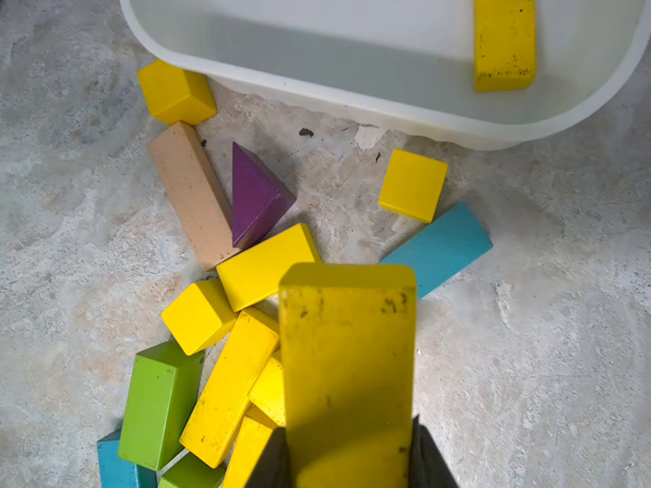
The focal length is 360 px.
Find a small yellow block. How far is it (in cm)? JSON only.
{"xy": [199, 318], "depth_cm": 21.1}
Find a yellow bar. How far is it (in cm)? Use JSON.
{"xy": [492, 64], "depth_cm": 19.8}
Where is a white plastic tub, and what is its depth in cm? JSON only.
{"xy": [326, 19], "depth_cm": 22.7}
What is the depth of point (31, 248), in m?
0.263
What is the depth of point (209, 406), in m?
0.222
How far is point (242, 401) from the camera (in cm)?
21.9
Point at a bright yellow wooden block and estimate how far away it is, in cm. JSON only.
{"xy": [348, 309], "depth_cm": 7.3}
